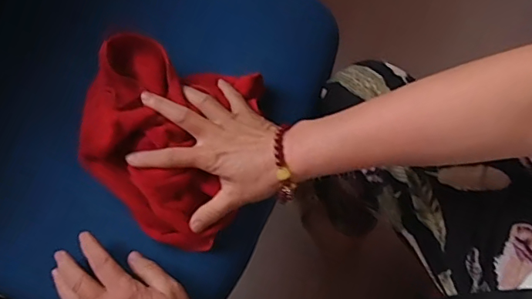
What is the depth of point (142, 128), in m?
0.456
